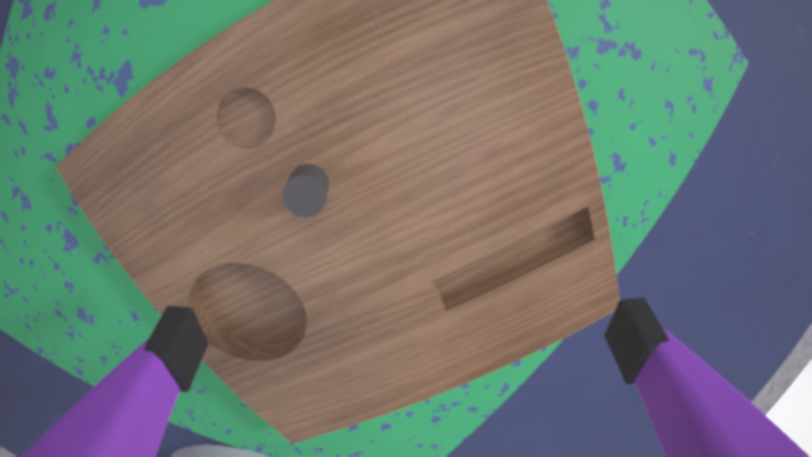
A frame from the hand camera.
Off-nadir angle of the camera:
27 deg
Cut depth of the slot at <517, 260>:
8 millimeters
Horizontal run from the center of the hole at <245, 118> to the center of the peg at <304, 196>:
26 millimeters
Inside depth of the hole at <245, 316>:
11 millimeters
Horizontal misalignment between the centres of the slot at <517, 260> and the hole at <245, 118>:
98 millimeters
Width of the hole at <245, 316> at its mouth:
44 millimeters
